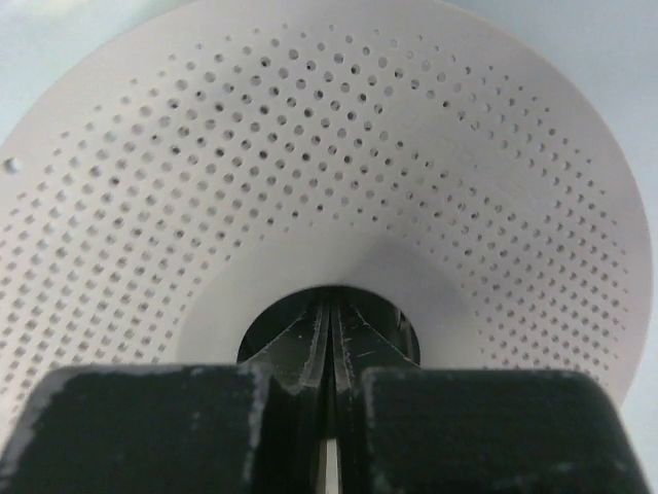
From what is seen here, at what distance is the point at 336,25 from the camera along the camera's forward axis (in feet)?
0.294

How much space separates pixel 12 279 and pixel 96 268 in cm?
2.0

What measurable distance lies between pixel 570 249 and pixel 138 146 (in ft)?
0.379

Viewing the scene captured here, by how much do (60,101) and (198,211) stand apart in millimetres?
38

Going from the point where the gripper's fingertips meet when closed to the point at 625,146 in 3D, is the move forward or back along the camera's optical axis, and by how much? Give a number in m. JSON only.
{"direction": "forward", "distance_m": 0.024}

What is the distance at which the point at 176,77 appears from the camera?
3.53 inches

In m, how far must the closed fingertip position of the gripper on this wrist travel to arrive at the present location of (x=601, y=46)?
0.147

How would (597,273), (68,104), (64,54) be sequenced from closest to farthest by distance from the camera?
(68,104) → (597,273) → (64,54)

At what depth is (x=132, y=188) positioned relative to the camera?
0.316 ft

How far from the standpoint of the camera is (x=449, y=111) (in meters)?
0.097

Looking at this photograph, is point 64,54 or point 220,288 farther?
point 64,54

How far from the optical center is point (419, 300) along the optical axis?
11.4 centimetres

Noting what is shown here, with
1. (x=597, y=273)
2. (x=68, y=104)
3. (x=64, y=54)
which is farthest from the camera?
(x=64, y=54)

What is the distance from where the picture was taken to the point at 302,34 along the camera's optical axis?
0.090 meters

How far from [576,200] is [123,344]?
12.9 cm

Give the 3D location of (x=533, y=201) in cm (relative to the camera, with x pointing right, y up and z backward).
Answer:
(5.3, 1.3, -10.6)

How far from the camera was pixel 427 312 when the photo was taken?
0.115m

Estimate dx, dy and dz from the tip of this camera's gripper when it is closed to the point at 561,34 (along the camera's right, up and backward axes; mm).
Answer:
(91, 101, -7)

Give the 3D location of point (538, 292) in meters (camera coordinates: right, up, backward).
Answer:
(0.059, -0.012, -0.115)

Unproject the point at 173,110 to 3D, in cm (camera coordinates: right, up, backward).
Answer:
(-3.7, 3.2, -9.2)

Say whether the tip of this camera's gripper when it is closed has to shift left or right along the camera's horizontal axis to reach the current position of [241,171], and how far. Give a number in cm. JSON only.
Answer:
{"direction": "left", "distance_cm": 2.1}

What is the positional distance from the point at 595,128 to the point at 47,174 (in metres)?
0.134

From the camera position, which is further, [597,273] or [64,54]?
[64,54]

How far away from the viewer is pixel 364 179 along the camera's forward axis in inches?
3.98

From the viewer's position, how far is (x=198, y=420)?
0.104 ft

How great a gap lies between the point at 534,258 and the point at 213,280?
8.8 cm

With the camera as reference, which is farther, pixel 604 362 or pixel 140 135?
pixel 604 362
